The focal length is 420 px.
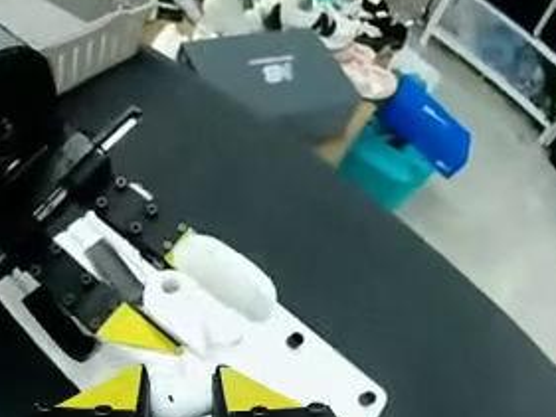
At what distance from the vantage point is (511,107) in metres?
2.78

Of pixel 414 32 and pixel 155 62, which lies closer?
pixel 155 62

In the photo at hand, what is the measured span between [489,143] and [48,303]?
8.400ft

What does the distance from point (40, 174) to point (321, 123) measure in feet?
2.24

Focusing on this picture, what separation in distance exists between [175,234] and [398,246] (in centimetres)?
31.2

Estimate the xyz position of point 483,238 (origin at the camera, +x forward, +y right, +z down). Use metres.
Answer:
(1.766, 0.962, 0.130)

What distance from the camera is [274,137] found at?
47.5cm

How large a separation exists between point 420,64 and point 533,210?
3.743 feet

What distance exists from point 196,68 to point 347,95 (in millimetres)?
304

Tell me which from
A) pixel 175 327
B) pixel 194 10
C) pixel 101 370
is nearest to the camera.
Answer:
pixel 175 327

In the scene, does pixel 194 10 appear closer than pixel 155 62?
No

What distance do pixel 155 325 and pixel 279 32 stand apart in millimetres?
780

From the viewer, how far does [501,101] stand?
9.061ft

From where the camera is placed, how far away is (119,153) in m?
0.39

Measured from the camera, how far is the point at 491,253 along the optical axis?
1.73m

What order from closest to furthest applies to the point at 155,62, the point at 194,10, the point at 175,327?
1. the point at 175,327
2. the point at 155,62
3. the point at 194,10

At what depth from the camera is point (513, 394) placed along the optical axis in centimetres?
38.2

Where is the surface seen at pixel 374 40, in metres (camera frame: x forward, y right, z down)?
(1.171, 0.311, -0.498)

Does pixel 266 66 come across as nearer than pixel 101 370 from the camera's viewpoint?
No

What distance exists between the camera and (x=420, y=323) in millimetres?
392

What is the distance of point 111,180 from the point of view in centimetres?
19.2

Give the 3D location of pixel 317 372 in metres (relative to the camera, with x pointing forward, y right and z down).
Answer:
(0.319, 0.036, 0.131)

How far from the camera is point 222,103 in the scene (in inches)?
18.93
